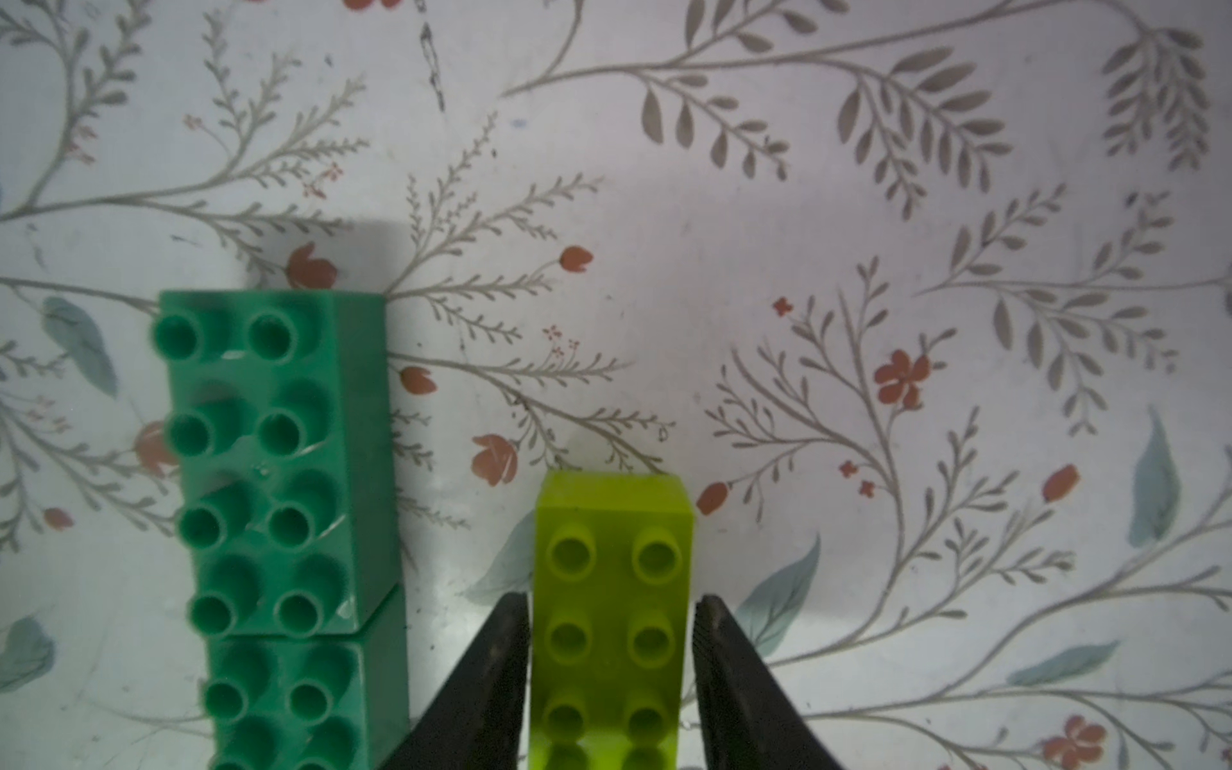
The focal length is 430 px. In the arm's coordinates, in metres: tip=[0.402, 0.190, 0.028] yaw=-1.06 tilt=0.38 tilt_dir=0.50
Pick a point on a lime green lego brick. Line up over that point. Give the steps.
Lime green lego brick: at (613, 527)
Where the gripper would land: (614, 622)
Error right in the picture: about 0.000 m
Error up in the picture: about 0.025 m
Picture right, in the arm's axes = (cos(yaw), sin(yaw)) = (cos(-1.06), sin(-1.06)) = (0.489, -0.872)
Picture up, in the arm's axes = (-sin(yaw), cos(yaw)) = (0.872, 0.489)
Move = error right * picture right + error up * picture up = 0.000 * (0.489, -0.872) + 0.025 * (0.872, 0.489) = (0.022, 0.012) m
Goal = tip + move = (0.402, 0.190) + (0.022, 0.012) = (0.424, 0.202) m
Length of the move = sqrt(0.022^2 + 0.012^2) = 0.025 m
Lined up before moving (within 0.02 m)? 0.025 >= 0.02, so no
